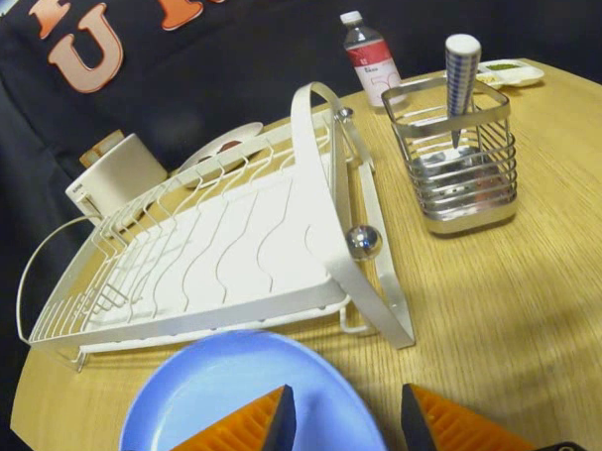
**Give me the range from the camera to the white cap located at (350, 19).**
~0.354 m.

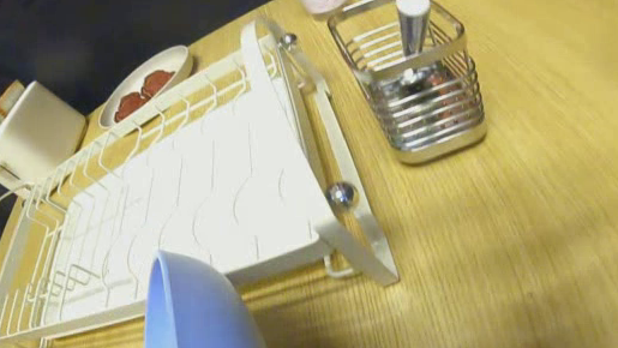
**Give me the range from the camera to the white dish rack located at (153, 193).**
~0.381 m.

